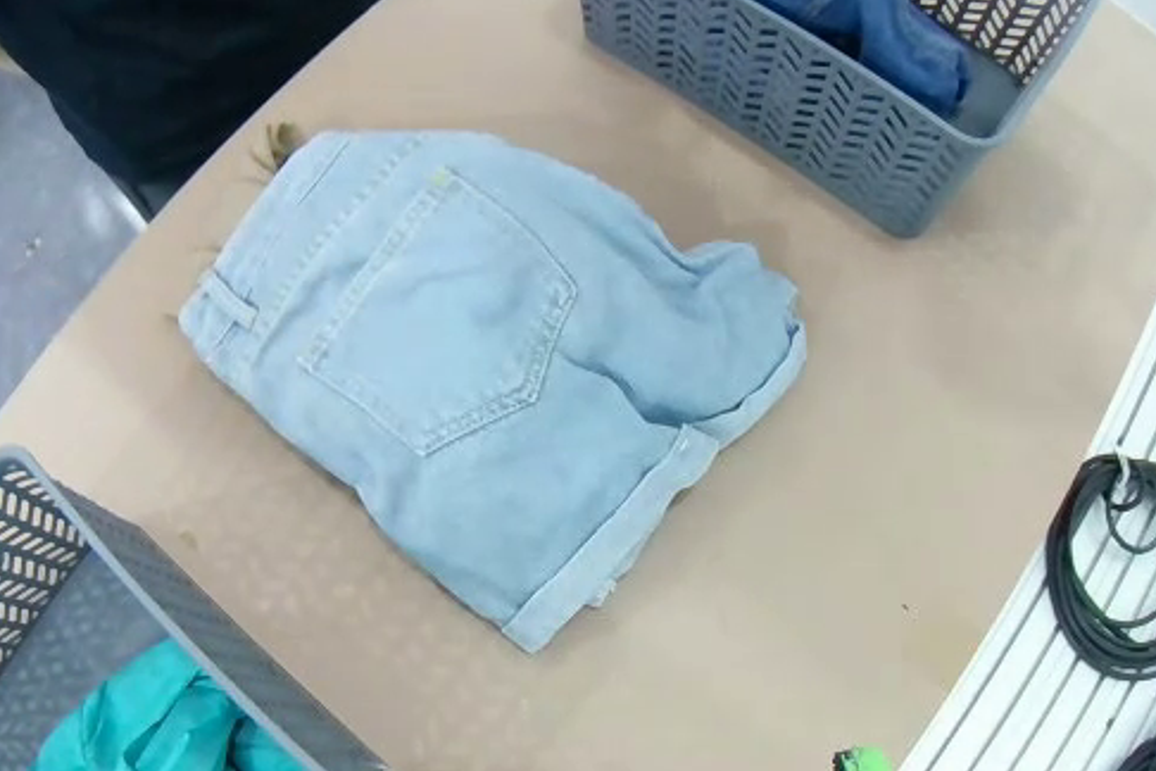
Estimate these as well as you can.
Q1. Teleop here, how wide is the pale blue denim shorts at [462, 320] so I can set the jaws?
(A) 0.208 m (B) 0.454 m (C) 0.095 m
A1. A

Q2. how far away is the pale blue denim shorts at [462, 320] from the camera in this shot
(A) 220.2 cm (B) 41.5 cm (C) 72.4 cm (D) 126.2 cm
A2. B

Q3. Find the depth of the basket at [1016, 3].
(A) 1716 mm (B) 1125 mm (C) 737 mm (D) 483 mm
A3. D

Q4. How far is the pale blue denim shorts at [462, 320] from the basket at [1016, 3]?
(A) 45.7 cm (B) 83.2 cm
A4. A

